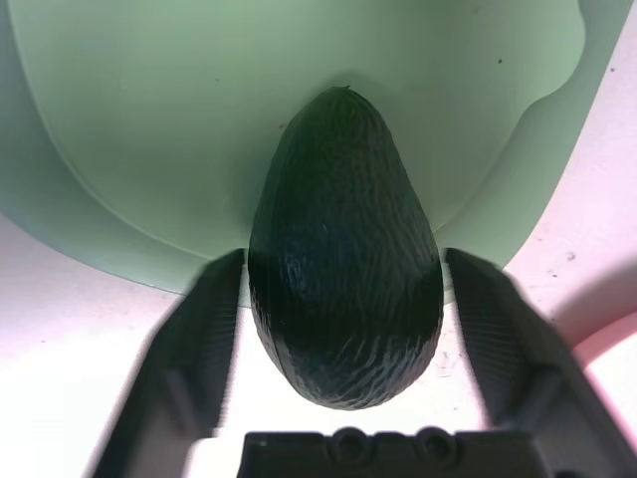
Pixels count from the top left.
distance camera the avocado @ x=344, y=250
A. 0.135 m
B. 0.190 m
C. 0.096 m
C
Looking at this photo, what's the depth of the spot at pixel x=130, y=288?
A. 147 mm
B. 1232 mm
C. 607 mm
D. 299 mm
A
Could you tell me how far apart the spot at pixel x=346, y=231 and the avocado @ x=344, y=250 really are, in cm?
0.5 cm
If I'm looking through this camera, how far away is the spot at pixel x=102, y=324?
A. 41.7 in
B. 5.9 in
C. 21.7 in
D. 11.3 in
B
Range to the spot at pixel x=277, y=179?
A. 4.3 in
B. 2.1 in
A
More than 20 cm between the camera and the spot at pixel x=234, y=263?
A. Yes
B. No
B
